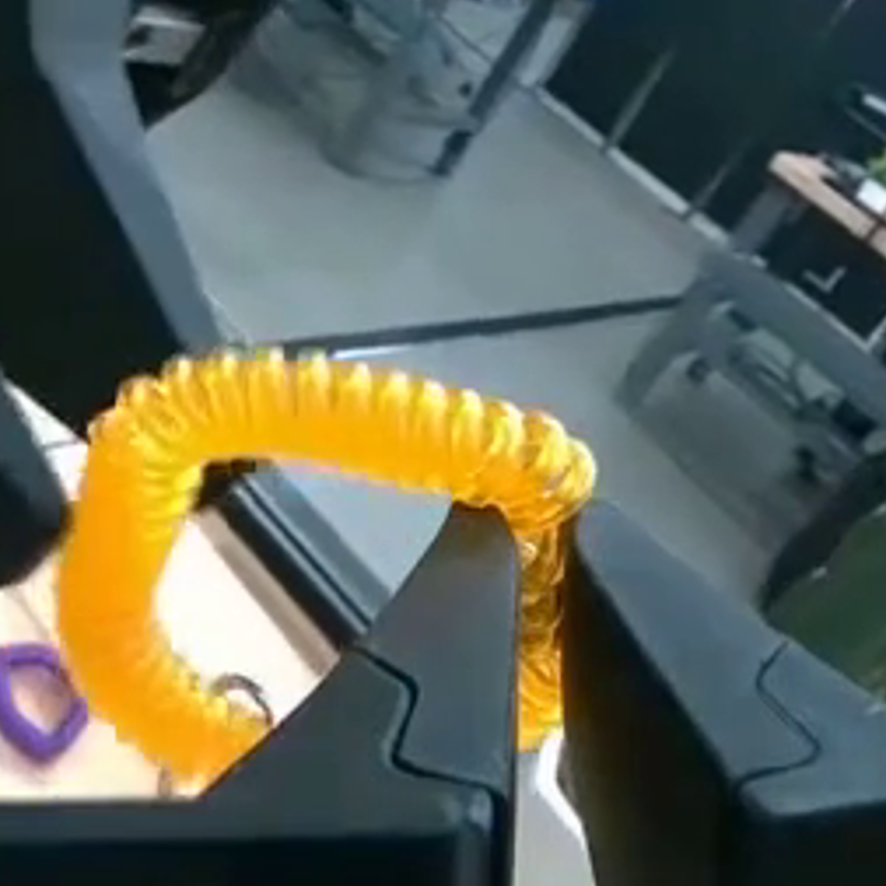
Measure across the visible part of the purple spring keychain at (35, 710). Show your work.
Physical size ≈ 5.3 cm
Edges: (1, 645), (59, 753)
Size in the image = sqrt((59 - 1)^2 + (753 - 645)^2) = 123 px
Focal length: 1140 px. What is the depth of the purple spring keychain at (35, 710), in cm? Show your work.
Depth = focal length * physical size / size in the image = 1140 * 5.3 / 123 = 49.1 cm
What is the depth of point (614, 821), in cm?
8.3
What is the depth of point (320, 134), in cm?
392.8
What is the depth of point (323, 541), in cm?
65.7
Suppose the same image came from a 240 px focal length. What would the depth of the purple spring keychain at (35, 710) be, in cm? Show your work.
Depth = focal length * physical size / size in the image = 240 * 5.3 / 123 = 10.3 cm
